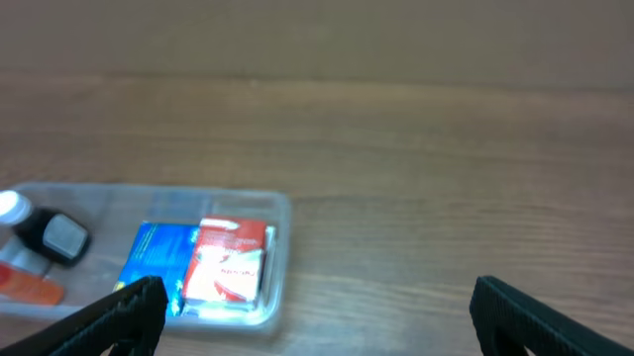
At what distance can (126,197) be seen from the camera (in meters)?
0.463

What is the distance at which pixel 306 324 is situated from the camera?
1.162ft

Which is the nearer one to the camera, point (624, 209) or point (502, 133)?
point (624, 209)

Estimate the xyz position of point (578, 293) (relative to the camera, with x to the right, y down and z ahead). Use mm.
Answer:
(301, 134, 364)

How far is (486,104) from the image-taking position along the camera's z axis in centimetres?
55.5

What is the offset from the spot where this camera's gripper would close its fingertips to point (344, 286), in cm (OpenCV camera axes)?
(3.6, 9.5, 28.3)

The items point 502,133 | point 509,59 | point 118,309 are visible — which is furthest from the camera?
point 509,59

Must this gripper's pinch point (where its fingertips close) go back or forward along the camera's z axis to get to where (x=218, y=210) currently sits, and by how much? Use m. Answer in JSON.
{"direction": "forward", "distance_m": 0.267}

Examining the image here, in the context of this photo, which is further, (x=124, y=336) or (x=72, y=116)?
(x=72, y=116)

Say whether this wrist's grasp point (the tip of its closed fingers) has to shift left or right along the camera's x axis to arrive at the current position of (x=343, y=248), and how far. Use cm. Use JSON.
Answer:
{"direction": "right", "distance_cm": 3.7}

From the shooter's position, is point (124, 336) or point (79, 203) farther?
point (79, 203)

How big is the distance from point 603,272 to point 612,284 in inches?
0.55

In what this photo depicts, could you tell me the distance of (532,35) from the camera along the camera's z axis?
51.6cm

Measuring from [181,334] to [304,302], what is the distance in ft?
0.458

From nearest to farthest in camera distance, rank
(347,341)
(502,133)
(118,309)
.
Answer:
(118,309), (347,341), (502,133)

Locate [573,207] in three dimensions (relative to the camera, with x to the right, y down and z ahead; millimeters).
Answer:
(349, 41, 429)

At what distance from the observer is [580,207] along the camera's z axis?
42.9 centimetres

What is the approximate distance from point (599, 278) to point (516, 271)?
3.64 inches

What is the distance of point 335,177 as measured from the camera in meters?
0.473

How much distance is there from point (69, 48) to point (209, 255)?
56.6 cm

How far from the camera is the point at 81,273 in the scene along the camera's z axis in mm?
397

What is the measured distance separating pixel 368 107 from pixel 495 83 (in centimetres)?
24.7

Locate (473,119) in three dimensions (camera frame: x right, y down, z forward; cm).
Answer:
(26.5, -9.6, 53.5)

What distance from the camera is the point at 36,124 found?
22.24 inches

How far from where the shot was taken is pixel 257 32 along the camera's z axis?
0.557m

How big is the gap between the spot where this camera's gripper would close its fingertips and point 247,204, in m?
0.263

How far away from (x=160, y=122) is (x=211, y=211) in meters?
0.277
